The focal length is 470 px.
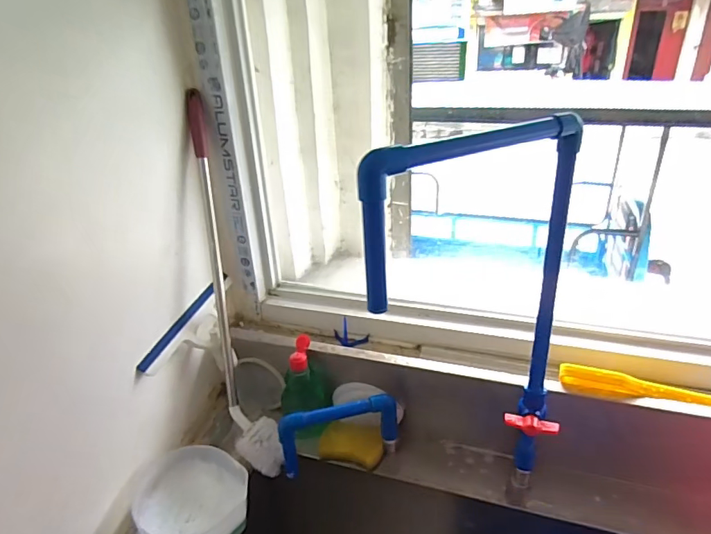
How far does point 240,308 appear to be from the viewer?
0.881 m

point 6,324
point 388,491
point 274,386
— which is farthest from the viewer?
point 388,491

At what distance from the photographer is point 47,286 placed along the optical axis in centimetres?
53.9

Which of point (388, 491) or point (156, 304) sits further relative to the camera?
point (388, 491)

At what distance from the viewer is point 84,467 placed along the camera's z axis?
57.8cm

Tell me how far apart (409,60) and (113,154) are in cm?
67.5

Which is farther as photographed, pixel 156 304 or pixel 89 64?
pixel 156 304

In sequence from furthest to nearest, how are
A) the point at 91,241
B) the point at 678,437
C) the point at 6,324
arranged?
the point at 678,437 > the point at 91,241 > the point at 6,324

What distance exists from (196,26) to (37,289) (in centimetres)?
41.6

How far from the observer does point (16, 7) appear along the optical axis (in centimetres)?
43.9

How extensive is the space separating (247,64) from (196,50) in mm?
75

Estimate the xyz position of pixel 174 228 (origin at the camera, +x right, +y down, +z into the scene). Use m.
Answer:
(-0.273, -0.058, 0.713)

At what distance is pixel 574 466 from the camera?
2.282ft

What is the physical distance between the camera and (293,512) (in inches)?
35.24

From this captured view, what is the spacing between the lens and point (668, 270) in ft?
7.696

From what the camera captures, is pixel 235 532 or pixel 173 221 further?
pixel 173 221

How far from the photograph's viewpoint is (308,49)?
888 mm

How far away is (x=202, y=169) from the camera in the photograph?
718mm

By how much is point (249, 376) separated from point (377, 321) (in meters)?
0.245

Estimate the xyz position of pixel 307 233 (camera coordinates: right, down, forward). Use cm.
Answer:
(-10.6, -7.4, 103.4)

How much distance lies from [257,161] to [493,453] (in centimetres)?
59.9

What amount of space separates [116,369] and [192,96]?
0.404 m

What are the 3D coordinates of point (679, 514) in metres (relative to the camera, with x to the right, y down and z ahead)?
(0.442, 0.337, 0.644)
